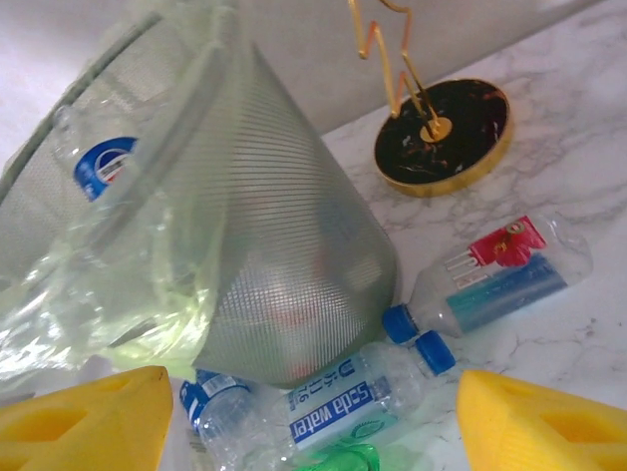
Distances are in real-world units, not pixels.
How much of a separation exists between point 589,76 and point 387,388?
0.37m

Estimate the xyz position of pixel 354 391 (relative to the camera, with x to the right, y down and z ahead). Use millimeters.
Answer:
(32, 122, 305)

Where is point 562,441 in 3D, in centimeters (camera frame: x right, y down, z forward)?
(3.9, 3.2, 6.0)

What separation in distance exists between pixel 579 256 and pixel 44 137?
17.83 inches

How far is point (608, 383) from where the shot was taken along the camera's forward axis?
268mm

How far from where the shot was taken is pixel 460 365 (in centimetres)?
32.6

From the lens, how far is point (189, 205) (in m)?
0.18

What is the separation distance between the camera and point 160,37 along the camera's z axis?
1.053 ft

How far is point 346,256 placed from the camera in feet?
0.99

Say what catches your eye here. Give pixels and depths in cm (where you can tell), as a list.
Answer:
- blue-capped soda water bottle (342,404)
- red-and-blue labelled bottle (496,276): 29.6 cm

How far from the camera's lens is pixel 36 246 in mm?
321

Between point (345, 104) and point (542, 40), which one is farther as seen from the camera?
point (345, 104)

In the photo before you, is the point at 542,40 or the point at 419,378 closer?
the point at 419,378

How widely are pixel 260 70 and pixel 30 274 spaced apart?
0.16m

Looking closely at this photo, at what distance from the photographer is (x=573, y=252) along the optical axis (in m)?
0.30

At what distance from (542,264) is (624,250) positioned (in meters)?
0.07

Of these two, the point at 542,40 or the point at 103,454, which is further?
the point at 542,40

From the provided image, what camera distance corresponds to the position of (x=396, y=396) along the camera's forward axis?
29.5 centimetres
